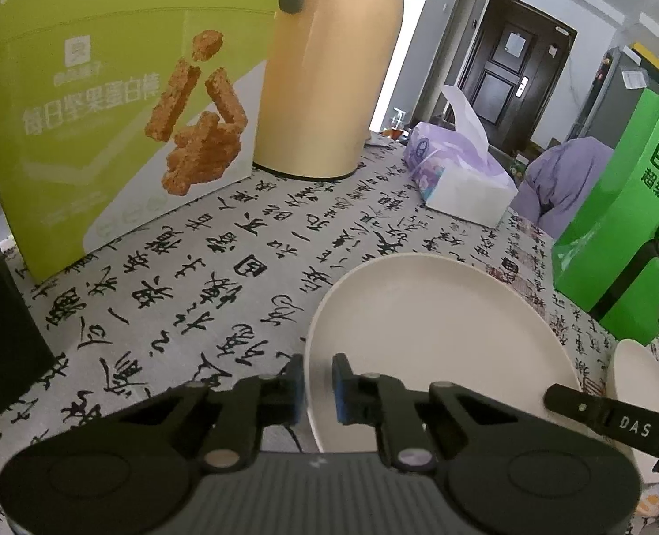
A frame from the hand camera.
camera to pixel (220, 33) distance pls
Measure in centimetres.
It's 18.4 cm away.

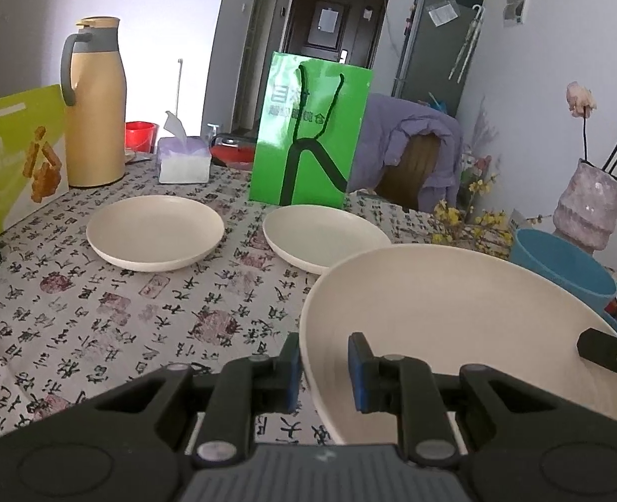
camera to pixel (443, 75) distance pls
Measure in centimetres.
It's 292.5 cm away.

